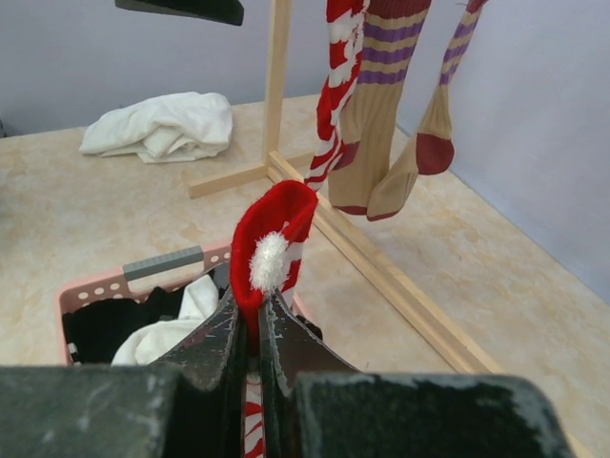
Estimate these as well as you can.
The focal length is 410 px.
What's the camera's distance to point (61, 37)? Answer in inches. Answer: 25.7 inches
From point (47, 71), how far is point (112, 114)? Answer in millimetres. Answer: 152 millimetres
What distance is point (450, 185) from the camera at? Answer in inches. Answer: 28.1 inches
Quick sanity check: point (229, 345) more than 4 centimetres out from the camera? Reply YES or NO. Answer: YES
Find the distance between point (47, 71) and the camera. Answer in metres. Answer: 0.673 metres
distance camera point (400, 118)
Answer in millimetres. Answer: 871 millimetres
